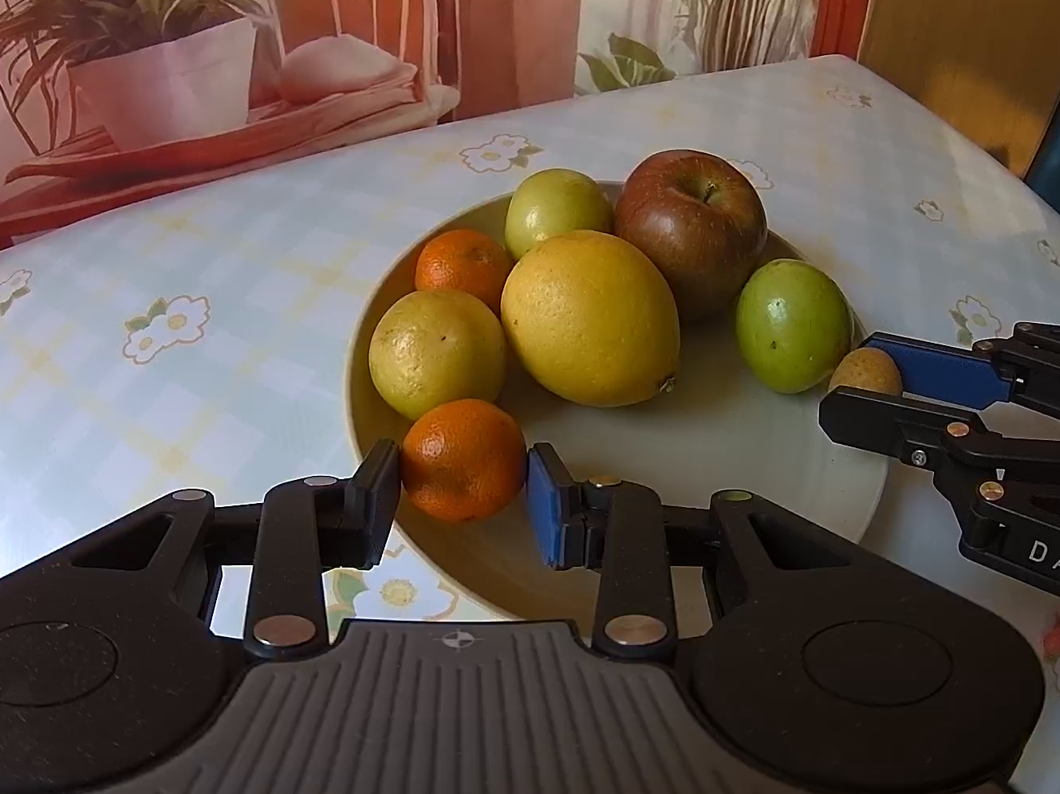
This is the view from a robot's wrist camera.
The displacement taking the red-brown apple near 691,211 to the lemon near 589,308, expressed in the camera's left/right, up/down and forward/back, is 42 mm to the left, 34 mm down and 19 mm back.
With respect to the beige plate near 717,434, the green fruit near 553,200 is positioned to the left in the frame.
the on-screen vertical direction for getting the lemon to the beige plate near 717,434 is down
